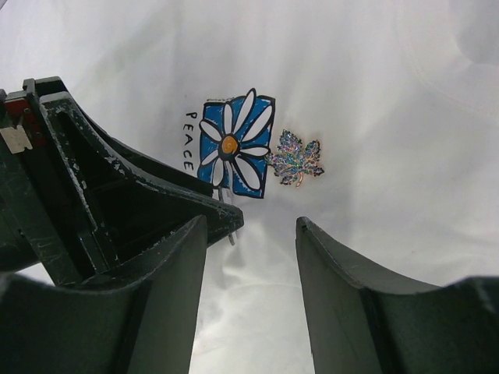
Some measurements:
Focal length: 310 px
How far should I advance the hand so its fingertips are level with the glittery leaf-shaped pin? In centimetres, please. A rough figure will do. Say it as you would aloud.
seven centimetres
left or right of the jaws: the glittery leaf-shaped pin
right
lateral delta fingertips to the garment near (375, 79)
In centimetres, please. A rough figure will do. Say it as you would aloud.
right eight centimetres
Would the hand remain short of the garment following a 6.1 centimetres forward move along its axis? True or false?
true
